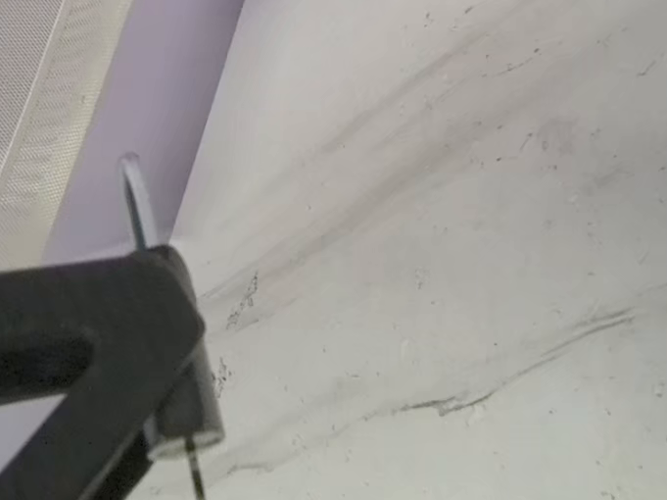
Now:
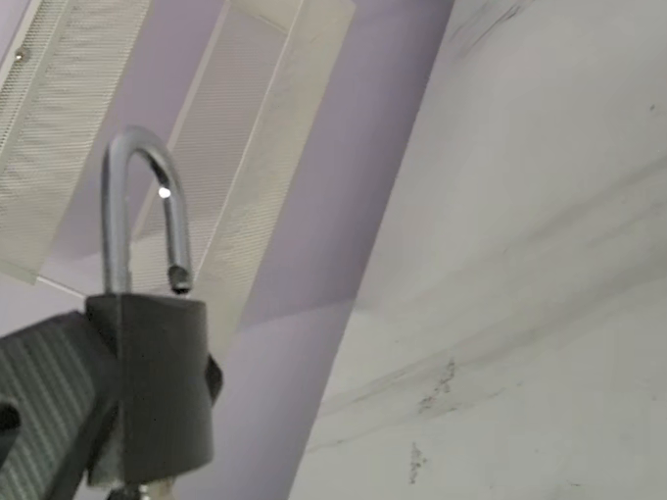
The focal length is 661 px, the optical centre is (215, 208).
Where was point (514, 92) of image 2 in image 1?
[316, 10]
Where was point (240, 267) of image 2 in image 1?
[46, 197]
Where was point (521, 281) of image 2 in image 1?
[316, 192]
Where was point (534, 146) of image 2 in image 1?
[330, 61]
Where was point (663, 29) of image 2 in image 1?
out of view
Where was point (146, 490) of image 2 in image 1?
moved
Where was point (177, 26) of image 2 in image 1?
out of view
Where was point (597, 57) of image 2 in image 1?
out of view
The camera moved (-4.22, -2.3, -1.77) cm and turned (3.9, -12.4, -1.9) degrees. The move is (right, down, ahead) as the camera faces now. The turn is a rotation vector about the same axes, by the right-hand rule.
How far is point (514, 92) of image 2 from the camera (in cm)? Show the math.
Same point in image 1: (316, 10)
Lens distortion: small, but non-square pixels can throw off triangulation
Depth by eye ≈ 55.0 cm
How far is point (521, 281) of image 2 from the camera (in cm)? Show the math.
Same point in image 1: (316, 192)
Lens distortion: small
With the camera's turn undone = (316, 192) rotated by (-3.9, 12.4, 1.9) degrees = (470, 244)
Disparity in x = 470 − 521 = -51 px
Pixels from centre = 470 − 215 = 255 px
Depth = (focal length × move right − pixels from centre × move ahead) ÷ disparity = (661 × (-4.22) − 255 × (-1.77)) ÷ (-51) = (-2789.42 − (-451.35)) ÷ (-51) = -2338.07 ÷ (-51) = 45.8 cm
